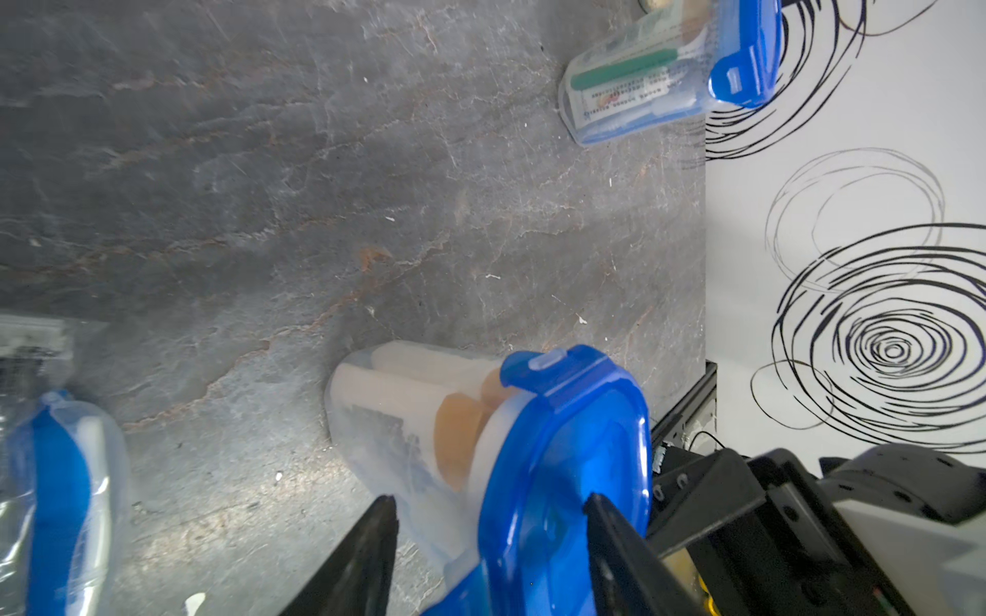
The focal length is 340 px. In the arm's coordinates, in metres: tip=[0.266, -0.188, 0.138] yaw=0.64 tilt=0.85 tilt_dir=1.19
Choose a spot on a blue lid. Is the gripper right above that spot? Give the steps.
Blue lid: pixel (565, 453)
Going straight down, the gripper lands at: (489, 506)
Error right in the image ~ 0.014 m
Error up in the image ~ 0.014 m
Image right, in the arm's axes = (cos(yaw), sin(yaw)) = (cos(0.64), sin(0.64)) = (0.802, 0.597)
Image up, in the arm's axes = (-sin(yaw), cos(yaw)) = (-0.597, 0.802)
Move = error right * image right + error up * image up = 0.014 * (0.802, 0.597) + 0.014 * (-0.597, 0.802) = (0.003, 0.020) m
New position = tip + move = (0.266, -0.188) + (0.003, 0.020) = (0.269, -0.168) m
Length of the move = sqrt(0.003**2 + 0.020**2) = 0.02022 m
Lined up (within 0.02 m)? 0.02022 >= 0.02, so no
